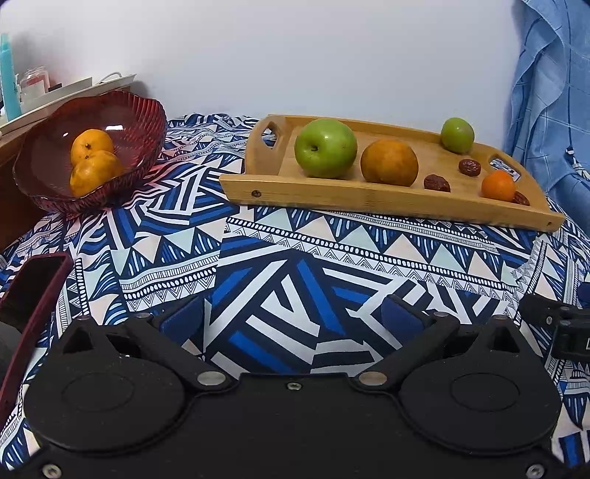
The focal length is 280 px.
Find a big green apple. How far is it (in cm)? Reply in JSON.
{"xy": [325, 148], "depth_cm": 22.4}
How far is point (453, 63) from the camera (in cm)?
46.6
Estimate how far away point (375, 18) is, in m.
0.431
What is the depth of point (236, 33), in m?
0.466
